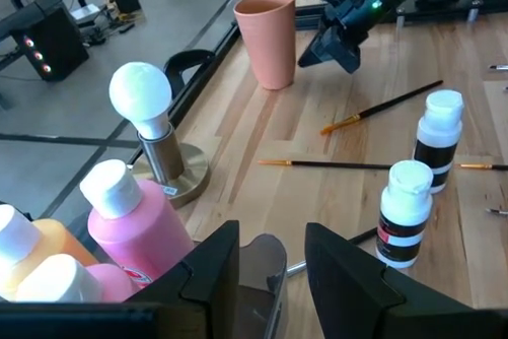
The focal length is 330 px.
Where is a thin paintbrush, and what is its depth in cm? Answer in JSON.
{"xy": [387, 105], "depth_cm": 42.3}
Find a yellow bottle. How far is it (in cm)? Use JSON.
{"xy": [15, 242], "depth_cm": 17.4}
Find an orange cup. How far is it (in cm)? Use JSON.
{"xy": [264, 15], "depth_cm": 42.2}
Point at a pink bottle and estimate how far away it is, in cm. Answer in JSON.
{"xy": [135, 226], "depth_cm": 18.4}
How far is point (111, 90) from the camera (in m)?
0.306
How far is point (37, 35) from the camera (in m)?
2.775
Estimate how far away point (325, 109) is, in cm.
45.2
